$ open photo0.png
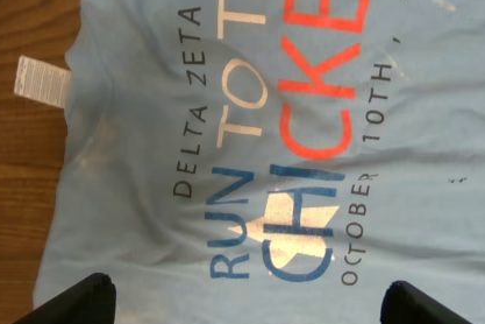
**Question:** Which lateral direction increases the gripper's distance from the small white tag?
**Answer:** Right

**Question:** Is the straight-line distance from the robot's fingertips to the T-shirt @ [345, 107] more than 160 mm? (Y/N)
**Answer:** Y

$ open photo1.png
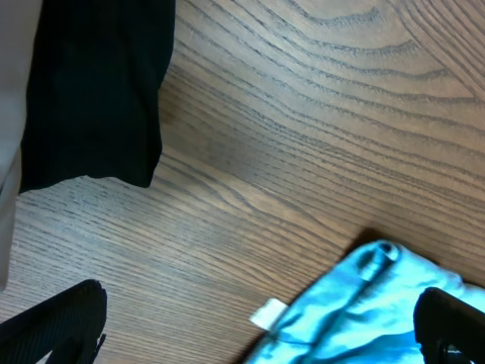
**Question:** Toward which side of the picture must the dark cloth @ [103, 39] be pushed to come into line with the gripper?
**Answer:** Right

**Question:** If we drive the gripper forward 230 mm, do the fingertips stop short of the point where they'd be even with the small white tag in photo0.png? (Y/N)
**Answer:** N

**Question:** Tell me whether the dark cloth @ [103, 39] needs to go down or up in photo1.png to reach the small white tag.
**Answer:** Down

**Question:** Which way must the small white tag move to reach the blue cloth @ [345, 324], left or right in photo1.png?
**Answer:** Right

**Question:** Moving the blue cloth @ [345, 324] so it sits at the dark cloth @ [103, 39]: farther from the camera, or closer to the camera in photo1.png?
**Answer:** Closer

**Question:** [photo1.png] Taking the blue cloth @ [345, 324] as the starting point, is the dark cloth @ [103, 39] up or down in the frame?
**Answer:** Up

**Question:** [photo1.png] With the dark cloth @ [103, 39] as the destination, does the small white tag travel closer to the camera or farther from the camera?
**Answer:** Closer

